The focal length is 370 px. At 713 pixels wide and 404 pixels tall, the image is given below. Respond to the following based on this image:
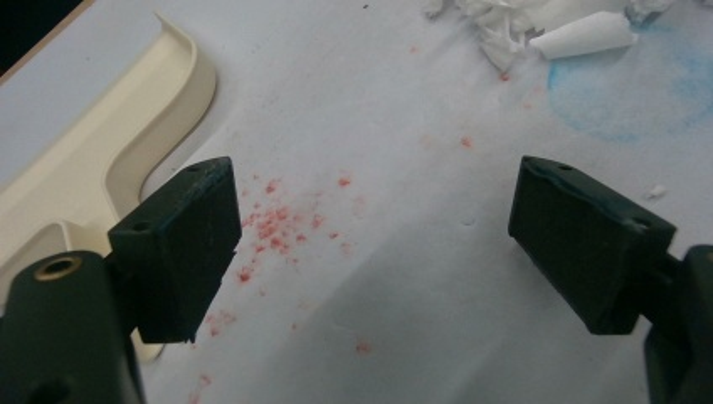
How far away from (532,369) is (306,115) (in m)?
0.125

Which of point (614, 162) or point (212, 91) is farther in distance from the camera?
point (212, 91)

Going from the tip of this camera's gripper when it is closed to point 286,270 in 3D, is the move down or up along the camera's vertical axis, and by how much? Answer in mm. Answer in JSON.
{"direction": "down", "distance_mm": 29}

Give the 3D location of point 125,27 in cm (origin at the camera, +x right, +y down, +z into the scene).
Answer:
(-17.3, -13.1, 27.1)

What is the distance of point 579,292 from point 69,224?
0.621 feet

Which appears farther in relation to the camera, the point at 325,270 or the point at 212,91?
the point at 212,91

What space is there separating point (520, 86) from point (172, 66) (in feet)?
0.634

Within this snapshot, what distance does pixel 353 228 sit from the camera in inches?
5.05

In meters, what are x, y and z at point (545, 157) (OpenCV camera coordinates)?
(0.059, -0.014, 0.114)

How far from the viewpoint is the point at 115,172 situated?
0.164 meters

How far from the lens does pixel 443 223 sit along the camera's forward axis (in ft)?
0.385

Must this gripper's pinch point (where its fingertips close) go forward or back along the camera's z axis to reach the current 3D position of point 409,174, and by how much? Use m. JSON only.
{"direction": "forward", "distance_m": 0.022}

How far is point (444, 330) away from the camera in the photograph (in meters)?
0.104

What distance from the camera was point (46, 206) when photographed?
0.664 ft

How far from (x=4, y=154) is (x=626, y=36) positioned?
14.14 inches

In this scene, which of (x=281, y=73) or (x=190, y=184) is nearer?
(x=190, y=184)

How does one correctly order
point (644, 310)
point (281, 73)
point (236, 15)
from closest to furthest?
point (644, 310)
point (281, 73)
point (236, 15)

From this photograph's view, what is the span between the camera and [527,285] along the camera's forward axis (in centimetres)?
10.1

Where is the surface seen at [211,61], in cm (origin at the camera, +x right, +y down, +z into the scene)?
(-8.3, -8.0, 20.7)

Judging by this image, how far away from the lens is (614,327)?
0.071 m

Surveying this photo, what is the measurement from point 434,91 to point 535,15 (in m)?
0.046

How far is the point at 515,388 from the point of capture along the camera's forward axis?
9.2 centimetres

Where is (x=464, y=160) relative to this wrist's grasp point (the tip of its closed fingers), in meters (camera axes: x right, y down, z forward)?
(0.032, -0.009, 0.016)

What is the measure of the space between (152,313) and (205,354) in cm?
6.7

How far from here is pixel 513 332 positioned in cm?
9.7

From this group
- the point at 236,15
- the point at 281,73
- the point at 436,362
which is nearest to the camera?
the point at 436,362

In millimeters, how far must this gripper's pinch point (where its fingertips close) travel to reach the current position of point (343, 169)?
35
